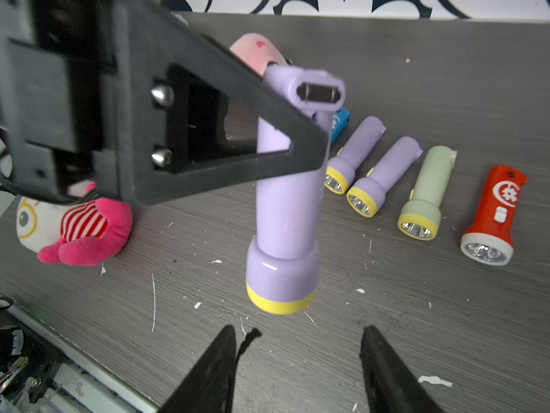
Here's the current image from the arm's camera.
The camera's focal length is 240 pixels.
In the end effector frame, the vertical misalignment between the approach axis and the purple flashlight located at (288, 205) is 1.6 in up.
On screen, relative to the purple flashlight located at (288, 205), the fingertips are lower.
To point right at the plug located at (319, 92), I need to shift 0.2 in right and 3.2 in up.
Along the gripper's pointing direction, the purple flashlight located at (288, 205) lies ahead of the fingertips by 0.9 in.
